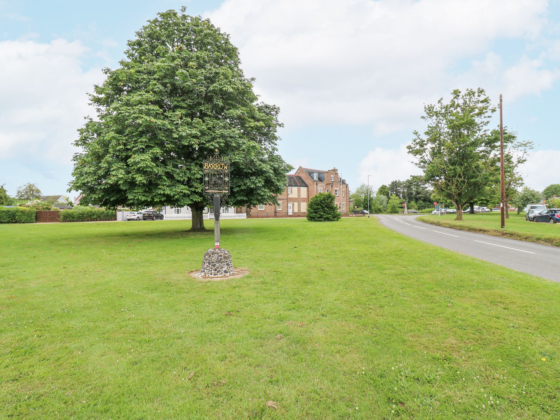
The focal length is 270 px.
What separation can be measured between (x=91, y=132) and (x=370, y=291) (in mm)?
19412

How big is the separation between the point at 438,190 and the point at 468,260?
32085 mm

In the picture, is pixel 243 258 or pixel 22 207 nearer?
pixel 243 258

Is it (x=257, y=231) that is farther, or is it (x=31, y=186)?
(x=31, y=186)

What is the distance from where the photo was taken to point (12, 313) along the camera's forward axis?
18.3 feet

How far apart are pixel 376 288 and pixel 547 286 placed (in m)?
4.38

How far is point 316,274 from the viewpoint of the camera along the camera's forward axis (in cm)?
861

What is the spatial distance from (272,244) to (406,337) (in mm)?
11087

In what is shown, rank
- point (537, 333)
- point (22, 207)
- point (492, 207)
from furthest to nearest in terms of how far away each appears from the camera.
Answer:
point (492, 207) → point (22, 207) → point (537, 333)

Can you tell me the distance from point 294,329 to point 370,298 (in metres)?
2.40

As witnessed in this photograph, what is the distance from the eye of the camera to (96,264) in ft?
34.0

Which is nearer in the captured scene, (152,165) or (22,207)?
(152,165)

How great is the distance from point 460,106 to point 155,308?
4537 centimetres

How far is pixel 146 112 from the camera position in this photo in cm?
1529

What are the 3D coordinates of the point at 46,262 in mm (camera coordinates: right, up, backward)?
(-9226, -2068, -10656)

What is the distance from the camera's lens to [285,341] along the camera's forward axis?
442 cm

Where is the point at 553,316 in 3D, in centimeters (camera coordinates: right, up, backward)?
(527, -205, -520)

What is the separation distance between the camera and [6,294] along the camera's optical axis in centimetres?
675

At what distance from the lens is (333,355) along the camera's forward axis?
13.1 ft

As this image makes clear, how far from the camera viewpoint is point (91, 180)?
1540 cm

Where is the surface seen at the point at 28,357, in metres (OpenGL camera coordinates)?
(-3.69, -2.17, -3.96)

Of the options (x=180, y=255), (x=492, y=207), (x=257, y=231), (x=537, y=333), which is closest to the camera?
(x=537, y=333)

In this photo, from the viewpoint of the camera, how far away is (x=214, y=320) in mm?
5266
